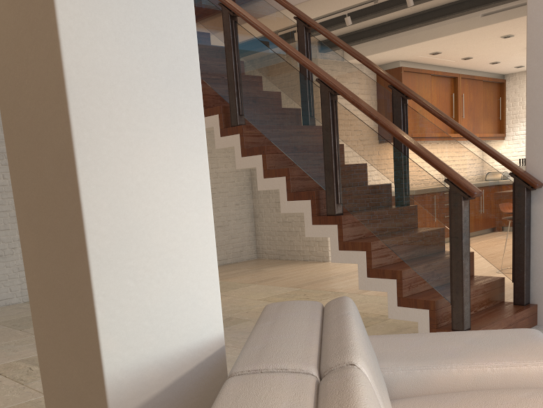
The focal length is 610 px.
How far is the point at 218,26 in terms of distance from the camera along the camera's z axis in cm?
539

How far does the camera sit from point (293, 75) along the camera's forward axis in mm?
4823

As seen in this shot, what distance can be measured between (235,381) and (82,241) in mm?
585

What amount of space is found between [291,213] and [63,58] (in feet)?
25.7

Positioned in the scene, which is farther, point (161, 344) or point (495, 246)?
point (495, 246)

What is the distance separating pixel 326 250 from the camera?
895 centimetres

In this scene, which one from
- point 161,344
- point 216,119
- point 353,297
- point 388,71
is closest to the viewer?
point 161,344

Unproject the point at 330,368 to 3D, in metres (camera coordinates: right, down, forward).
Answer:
(0.15, 0.40, 1.46)

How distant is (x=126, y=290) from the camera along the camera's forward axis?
171cm

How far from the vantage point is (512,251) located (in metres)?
4.56

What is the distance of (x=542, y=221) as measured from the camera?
14.7ft

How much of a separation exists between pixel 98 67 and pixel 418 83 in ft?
28.5

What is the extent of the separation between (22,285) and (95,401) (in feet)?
20.2

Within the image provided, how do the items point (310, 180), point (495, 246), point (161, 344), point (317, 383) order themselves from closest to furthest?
point (317, 383) → point (161, 344) → point (495, 246) → point (310, 180)

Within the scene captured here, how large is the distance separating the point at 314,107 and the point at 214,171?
16.1ft

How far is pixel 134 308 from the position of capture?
1727 millimetres

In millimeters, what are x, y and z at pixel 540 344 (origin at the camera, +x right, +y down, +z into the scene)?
(1037, 538, 2310)

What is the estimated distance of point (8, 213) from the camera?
7252mm

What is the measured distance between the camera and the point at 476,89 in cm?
1108

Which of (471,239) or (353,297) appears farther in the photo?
(353,297)

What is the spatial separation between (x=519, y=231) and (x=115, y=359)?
3620 mm

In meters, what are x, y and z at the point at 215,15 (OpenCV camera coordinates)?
(-0.47, -1.55, 5.41)

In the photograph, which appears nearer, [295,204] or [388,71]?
[295,204]
